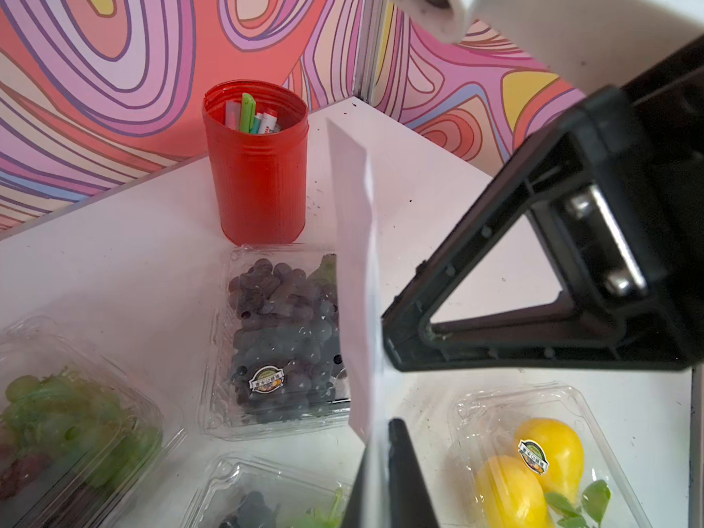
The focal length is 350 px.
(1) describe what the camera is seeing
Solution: A white table with clear plastic boxes of fruit and a red cup of pens against a colorful swirly backdrop, with black gripper parts and a thin pale strip in the foreground.
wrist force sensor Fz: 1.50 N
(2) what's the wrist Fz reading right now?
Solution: 1.50 N
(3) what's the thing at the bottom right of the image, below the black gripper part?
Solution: It's a clear plastic box with yellow fruit and some green leaves in it.
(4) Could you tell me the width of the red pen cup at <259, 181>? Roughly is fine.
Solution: 101 mm.
